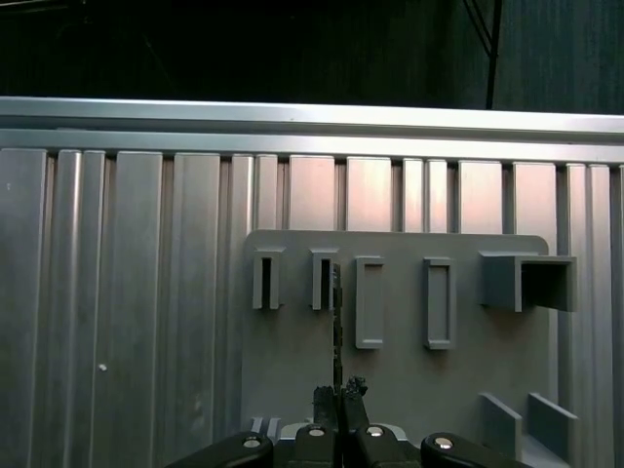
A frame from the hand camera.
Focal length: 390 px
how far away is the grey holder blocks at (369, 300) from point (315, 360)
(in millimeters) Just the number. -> 54
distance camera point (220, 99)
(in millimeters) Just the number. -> 1087
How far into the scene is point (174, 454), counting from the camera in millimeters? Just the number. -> 257
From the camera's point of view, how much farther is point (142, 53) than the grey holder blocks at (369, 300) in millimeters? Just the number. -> 836
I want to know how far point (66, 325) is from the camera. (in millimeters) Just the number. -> 256
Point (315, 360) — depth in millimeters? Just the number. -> 256
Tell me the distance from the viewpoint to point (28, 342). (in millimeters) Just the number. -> 255
